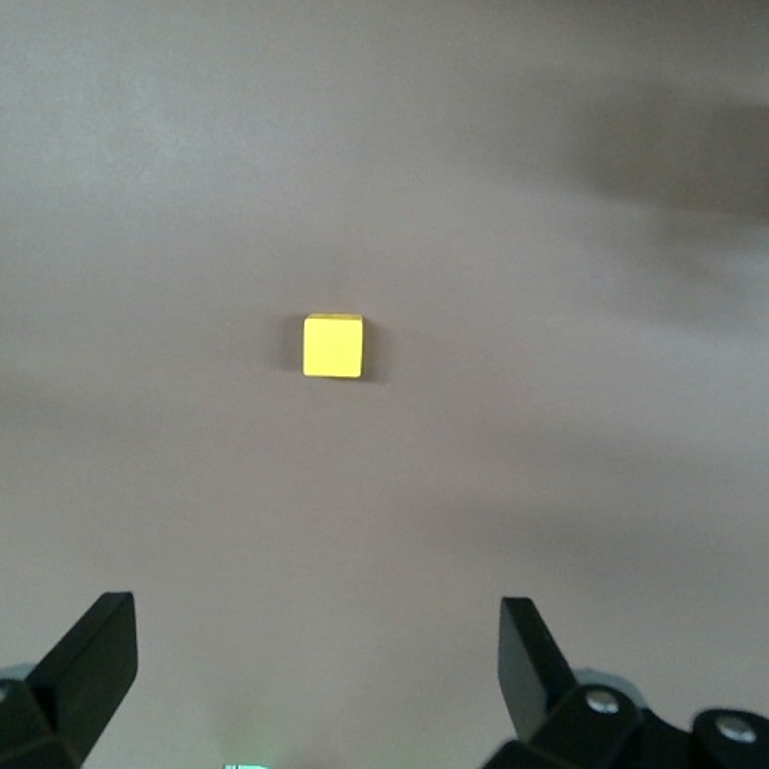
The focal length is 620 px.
Q1. Straight-line distance, gripper fingertips to the yellow block, in centimetres?
A1. 37.8 cm.

